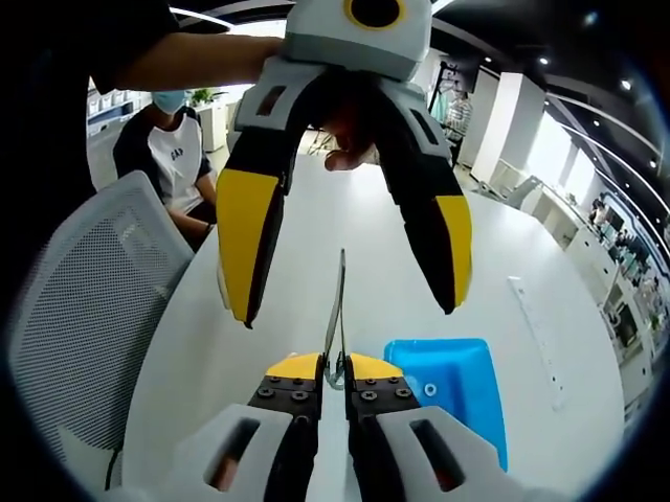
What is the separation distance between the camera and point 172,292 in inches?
9.62

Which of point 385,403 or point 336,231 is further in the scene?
point 336,231

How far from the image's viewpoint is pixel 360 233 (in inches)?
14.93

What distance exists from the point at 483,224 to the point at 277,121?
0.611m

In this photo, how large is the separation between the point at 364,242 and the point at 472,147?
4.484 m

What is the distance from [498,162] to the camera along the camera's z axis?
2.770 m

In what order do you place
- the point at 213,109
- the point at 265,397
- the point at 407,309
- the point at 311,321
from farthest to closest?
the point at 213,109
the point at 407,309
the point at 311,321
the point at 265,397

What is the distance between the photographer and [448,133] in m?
1.714

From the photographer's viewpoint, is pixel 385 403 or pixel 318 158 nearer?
pixel 385 403

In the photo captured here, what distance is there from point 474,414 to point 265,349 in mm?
238

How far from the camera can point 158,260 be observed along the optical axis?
0.744 ft

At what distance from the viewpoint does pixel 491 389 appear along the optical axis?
0.495 feet

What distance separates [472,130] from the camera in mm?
3101

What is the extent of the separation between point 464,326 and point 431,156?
266 millimetres

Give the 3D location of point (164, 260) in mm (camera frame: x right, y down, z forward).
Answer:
(-236, 7, 237)

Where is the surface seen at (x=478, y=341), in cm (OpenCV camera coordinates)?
(15.2, 9.2, 18.8)

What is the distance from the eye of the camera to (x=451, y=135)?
1739 millimetres

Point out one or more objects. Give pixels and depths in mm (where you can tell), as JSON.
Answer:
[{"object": "tweezers", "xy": [335, 307]}, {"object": "mesh chair", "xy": [94, 315]}, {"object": "container", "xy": [455, 409], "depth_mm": 173}]
